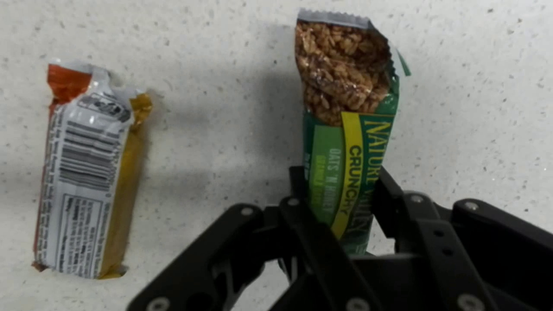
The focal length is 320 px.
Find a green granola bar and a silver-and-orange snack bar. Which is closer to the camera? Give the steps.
Green granola bar: pixel (348, 138), depth ≈ 13.1 cm
Silver-and-orange snack bar: pixel (87, 172), depth ≈ 15.3 cm
Comparison: 13.1 < 15.3
Answer: green granola bar
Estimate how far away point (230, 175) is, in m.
0.184
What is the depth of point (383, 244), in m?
0.204
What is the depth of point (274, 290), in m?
0.215
